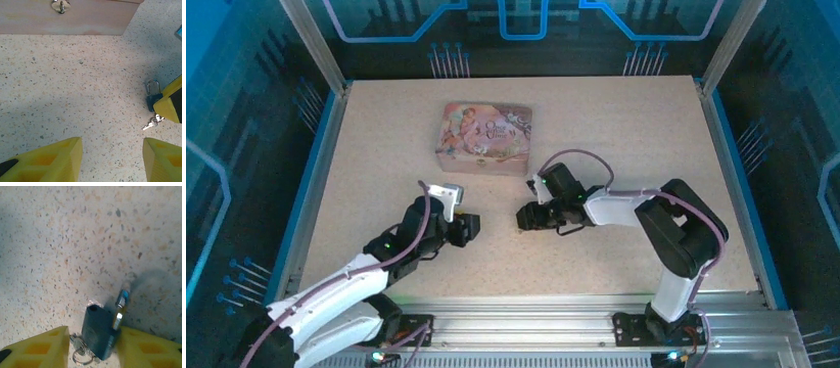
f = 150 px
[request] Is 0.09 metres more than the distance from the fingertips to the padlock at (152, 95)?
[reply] no
